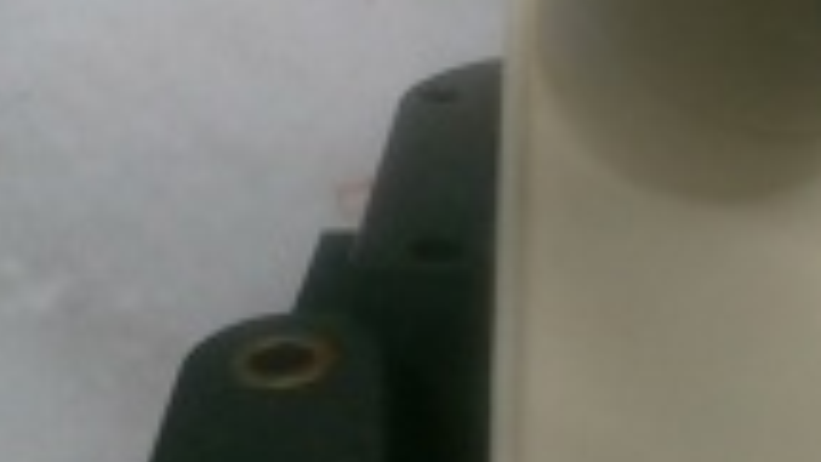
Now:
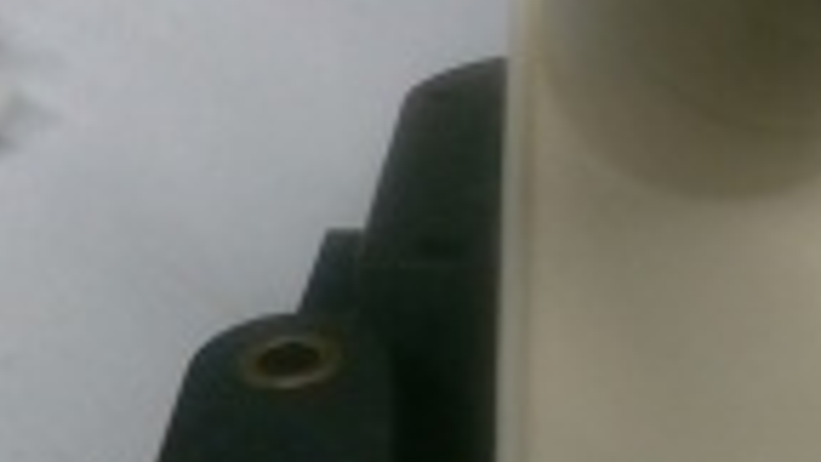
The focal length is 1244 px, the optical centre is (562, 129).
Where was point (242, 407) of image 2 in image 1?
on the gripper
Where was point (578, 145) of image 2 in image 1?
moved
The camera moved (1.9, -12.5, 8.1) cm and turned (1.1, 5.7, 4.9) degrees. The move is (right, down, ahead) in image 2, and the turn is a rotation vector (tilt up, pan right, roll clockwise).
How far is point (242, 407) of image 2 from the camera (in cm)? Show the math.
In image 1: it moves with the camera, so can't triangulate
Depth ≈ 6.9 cm
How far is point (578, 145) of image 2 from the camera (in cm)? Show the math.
In image 1: it moved, so can't triangulate
Depth ≈ 8.7 cm
